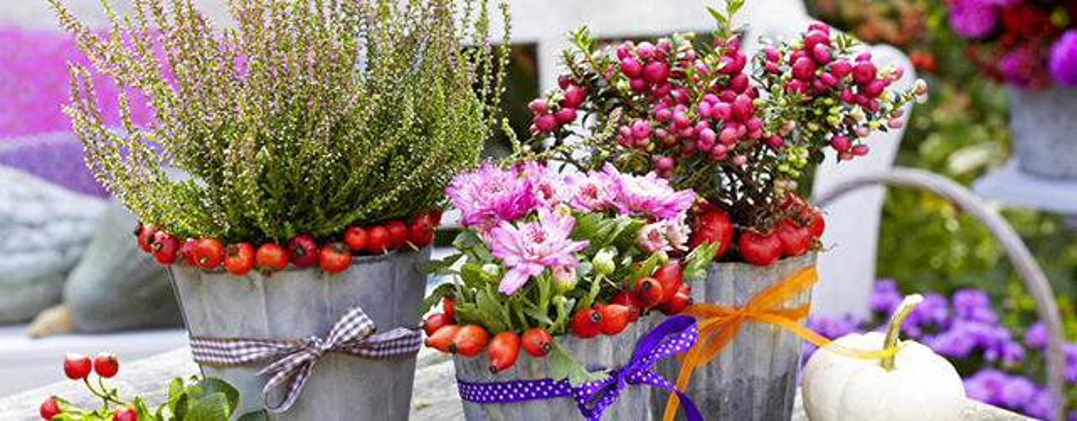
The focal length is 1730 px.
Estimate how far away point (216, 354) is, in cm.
100.6
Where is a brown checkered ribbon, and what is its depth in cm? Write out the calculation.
Position in the image: (305, 352)
Opposite edges: (197, 362), (421, 337)
Apparent size = √((421 - 197)² + (362 - 337)²) = 225 px
Real size ≈ 12.9 cm
Distance = focal length × real size / apparent size = 1730 × 12.9 / 225 = 99.2 cm
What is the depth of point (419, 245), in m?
1.019
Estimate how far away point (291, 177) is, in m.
0.956
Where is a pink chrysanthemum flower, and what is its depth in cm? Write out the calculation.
Position in the image: (534, 248)
Opposite edges: (502, 260), (574, 224)
Apparent size = √((574 - 502)² + (260 - 224)²) = 80 px
Real size ≈ 4.2 cm
Distance = focal length × real size / apparent size = 1730 × 4.2 / 80 = 90.8 cm
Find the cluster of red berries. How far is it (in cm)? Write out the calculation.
Position in the image: (290, 250)
Opposite edges: (138, 246), (431, 239)
Apparent size = √((431 - 138)² + (246 - 239)²) = 293 px
Real size ≈ 16.4 cm
Distance = focal length × real size / apparent size = 1730 × 16.4 / 293 = 96.8 cm
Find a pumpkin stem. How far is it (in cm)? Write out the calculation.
Position in the image: (897, 327)
Opposite edges: (882, 366), (914, 293)
Apparent size = √((914 - 882)² + (366 - 293)²) = 80 px
Real size ≈ 4.7 cm
Distance = focal length × real size / apparent size = 1730 × 4.7 / 80 = 101.6 cm
